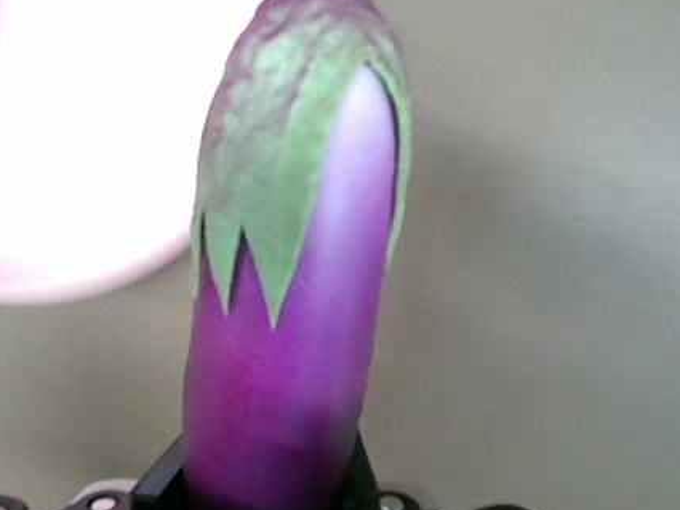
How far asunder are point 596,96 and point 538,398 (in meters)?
0.13

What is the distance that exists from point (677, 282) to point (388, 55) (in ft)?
0.71

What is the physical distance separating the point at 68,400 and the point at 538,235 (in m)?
0.21

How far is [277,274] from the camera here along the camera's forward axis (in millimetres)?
95

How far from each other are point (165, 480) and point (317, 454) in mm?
38

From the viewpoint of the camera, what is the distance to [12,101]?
22.2 cm

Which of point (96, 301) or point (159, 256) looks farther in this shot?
point (96, 301)

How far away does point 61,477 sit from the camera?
0.27 meters

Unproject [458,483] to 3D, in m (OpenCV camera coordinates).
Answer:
(0.052, 0.102, 0.280)

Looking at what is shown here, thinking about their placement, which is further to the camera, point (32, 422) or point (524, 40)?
point (32, 422)

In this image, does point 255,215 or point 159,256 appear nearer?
point 255,215

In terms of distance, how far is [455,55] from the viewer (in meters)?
0.23

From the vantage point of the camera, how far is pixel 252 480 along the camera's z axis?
0.11 meters

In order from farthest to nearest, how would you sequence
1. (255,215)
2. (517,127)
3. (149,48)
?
(517,127), (149,48), (255,215)

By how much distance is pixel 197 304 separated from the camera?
0.344 feet

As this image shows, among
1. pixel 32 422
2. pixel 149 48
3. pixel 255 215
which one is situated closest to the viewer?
pixel 255 215

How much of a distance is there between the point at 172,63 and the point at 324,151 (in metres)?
0.16

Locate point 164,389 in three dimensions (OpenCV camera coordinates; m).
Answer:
(-0.075, 0.057, 0.262)

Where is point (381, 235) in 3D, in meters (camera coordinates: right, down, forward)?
(0.007, -0.003, 0.100)

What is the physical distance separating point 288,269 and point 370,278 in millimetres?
15

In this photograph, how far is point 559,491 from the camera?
0.929 ft

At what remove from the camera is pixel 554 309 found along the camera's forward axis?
0.26 m

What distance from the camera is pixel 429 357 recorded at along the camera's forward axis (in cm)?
26.4
